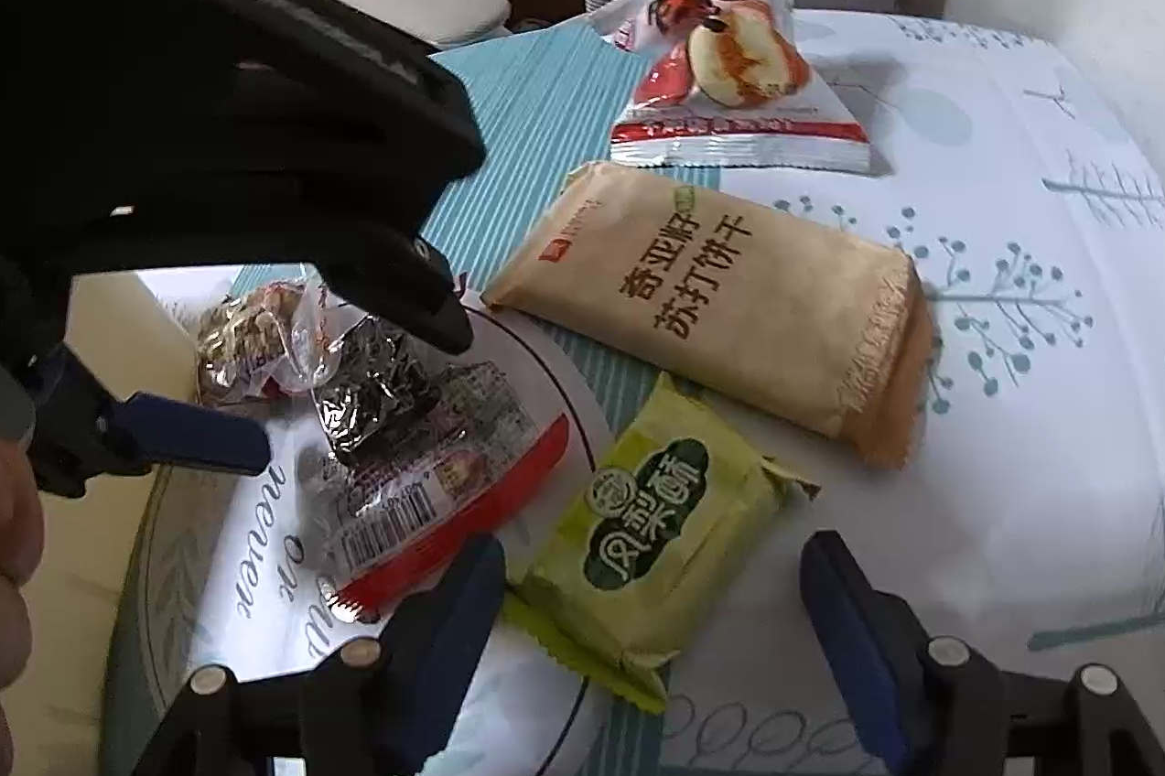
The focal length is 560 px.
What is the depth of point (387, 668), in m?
0.07
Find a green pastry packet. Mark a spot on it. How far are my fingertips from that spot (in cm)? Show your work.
Where the fingertips would meet: pixel (657, 548), depth ≈ 12.9 cm
Green pastry packet: pixel (617, 591), depth ≈ 11.3 cm
Forward = object depth − fingertip depth = 11.3 − 12.9 = -1.6 cm
Right of the fingertips ≈ -0.9 cm
Down from the fingertips ≈ 0.5 cm
Distance = √(forward² + right² + down²) = √((-1.6)² + (-0.9)² + 0.5²) = 1.9 cm
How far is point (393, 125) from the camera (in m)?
0.07
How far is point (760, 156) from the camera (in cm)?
19.2
